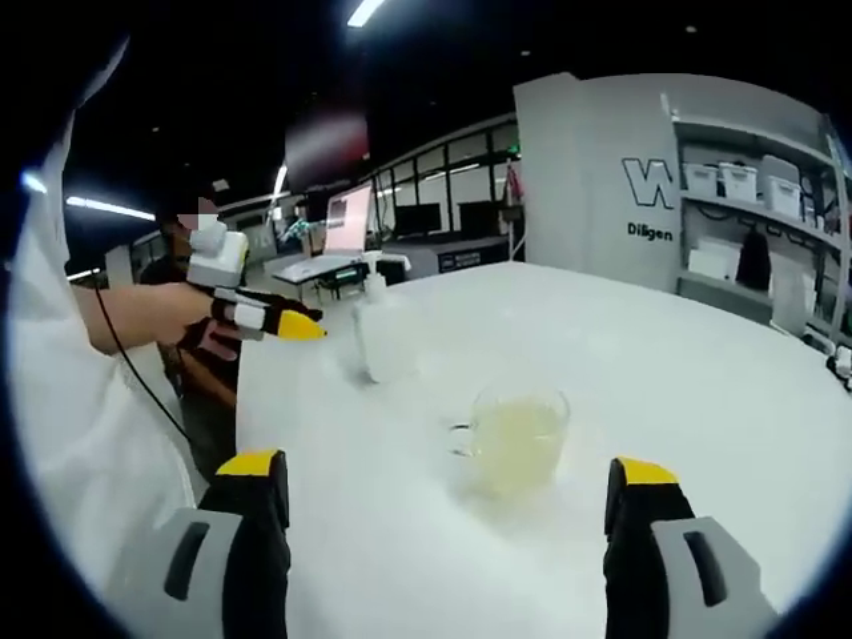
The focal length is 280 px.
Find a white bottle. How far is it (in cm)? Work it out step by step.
Pixel: (386, 332)
Opposite edges: (354, 319), (411, 313)
Apparent span = √((411 - 354)² + (319 - 313)²) = 57 px
Real span ≈ 8.4 cm
Depth = focal length · real span / apparent span = 280 · 8.4 / 57 = 41.3 cm
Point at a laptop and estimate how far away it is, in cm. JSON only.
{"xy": [348, 212], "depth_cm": 94.2}
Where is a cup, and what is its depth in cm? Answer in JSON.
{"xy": [515, 431], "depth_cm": 21.6}
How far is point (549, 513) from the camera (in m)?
0.20
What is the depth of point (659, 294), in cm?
75.8
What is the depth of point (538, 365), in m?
0.44
